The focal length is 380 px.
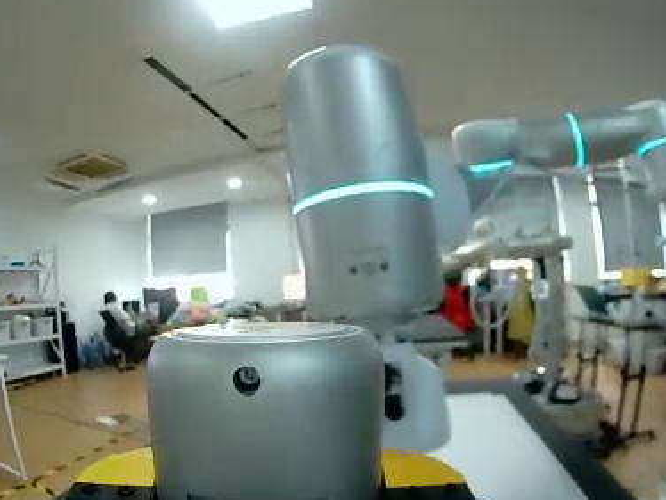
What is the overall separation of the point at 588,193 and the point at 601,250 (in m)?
0.886

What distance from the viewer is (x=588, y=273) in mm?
4721

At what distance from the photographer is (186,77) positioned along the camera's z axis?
8.200ft

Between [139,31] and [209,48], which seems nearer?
[139,31]

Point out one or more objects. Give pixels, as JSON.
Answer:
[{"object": "probe", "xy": [266, 385]}]

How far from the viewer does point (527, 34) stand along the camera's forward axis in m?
2.124

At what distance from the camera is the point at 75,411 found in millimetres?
2497

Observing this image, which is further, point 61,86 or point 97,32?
point 61,86

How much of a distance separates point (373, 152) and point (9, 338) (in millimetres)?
4779

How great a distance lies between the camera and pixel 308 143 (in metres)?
0.237

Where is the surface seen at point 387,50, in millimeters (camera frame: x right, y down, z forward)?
(438, -1459, 2477)

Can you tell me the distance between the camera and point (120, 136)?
319.5 cm

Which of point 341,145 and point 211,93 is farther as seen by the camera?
point 211,93

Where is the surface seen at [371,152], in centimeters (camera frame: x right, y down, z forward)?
(2.4, -6.0, 22.7)

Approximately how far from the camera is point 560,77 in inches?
103.16

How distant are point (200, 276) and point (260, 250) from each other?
3.214 ft

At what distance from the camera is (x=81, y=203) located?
4568mm

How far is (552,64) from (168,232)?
533.4cm
